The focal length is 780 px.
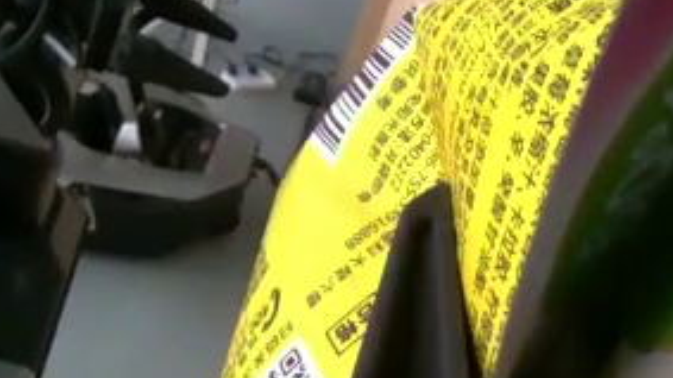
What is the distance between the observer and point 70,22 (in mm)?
534

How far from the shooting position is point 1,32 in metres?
0.530

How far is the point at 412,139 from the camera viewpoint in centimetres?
13.4

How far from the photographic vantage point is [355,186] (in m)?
0.139

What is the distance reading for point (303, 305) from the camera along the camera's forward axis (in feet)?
0.431

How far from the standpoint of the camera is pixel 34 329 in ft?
1.816

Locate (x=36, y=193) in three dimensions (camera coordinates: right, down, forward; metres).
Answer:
(-0.219, 0.005, 0.600)

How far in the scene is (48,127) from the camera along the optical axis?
56.4cm

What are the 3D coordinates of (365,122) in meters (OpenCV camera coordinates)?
(0.006, -0.012, 0.146)

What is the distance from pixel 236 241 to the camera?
190.3 centimetres

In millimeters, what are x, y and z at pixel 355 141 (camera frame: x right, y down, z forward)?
(4, -9, 146)

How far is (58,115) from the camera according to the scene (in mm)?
558
